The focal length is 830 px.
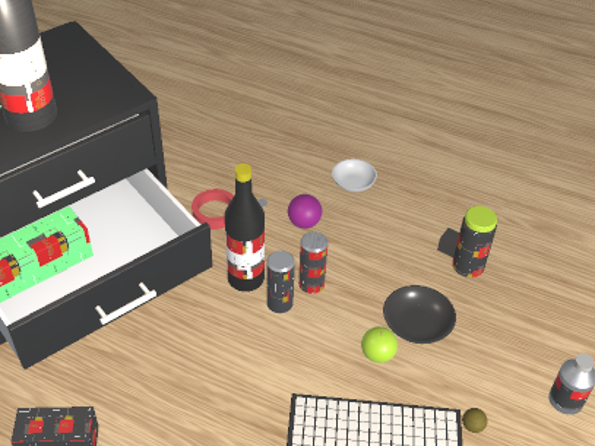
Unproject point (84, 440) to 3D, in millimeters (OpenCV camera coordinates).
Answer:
(-354, 362, 1364)

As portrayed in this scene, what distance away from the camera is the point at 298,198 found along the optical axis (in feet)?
5.80

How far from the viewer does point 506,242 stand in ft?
5.89

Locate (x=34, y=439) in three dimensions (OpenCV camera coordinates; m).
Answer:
(-0.437, 0.360, 1.360)

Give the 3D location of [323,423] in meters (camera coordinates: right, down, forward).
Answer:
(0.046, 0.351, 1.459)

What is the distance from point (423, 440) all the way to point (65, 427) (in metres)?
0.61

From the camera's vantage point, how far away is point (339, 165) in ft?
6.28

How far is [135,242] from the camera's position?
5.122 ft

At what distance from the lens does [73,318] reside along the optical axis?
4.461ft

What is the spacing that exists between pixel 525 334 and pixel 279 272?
1.621 ft

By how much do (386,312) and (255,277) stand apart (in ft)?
0.88

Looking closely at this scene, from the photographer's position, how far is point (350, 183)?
1.90 metres

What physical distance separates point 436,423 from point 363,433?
0.13 meters

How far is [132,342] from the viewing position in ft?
5.19

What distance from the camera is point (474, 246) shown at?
1.65 meters

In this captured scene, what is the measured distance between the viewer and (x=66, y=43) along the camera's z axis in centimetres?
155.8
